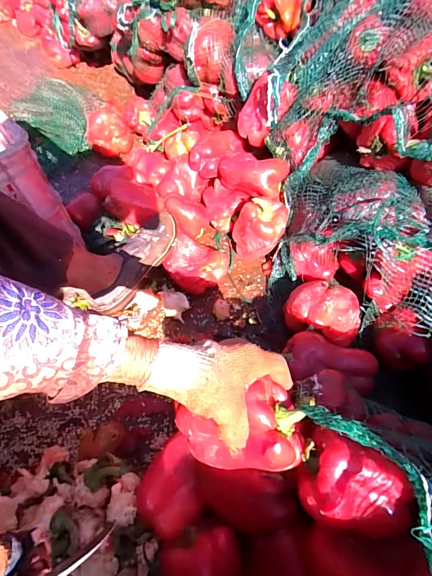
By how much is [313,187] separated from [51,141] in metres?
0.747

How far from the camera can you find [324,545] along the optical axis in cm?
33.4

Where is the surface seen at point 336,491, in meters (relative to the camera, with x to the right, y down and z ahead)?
(0.104, 0.175, 0.299)

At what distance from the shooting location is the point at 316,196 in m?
0.577

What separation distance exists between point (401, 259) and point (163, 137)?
0.632 meters

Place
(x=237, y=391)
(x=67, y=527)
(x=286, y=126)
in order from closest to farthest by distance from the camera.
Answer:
1. (x=237, y=391)
2. (x=67, y=527)
3. (x=286, y=126)

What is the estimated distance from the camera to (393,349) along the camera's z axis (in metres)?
0.536

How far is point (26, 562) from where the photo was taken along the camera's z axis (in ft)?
0.705

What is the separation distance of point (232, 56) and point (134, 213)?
0.362 meters

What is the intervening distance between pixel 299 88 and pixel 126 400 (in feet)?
1.973

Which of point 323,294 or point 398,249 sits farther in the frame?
point 323,294

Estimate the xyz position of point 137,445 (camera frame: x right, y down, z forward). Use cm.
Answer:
(-11.7, 23.7, 52.2)

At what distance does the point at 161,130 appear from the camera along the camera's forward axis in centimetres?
86.3

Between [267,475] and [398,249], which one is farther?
[398,249]

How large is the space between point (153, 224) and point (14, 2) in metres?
1.571

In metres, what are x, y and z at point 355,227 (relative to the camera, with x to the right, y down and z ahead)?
(0.198, -0.086, 0.493)

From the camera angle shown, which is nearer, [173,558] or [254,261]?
[173,558]

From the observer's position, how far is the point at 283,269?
661 millimetres

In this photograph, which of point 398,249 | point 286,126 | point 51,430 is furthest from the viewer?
point 286,126

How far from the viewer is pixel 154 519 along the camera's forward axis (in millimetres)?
399

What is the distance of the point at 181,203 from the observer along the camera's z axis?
68.5cm

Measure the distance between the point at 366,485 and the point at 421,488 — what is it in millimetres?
68

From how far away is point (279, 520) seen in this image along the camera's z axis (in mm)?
365
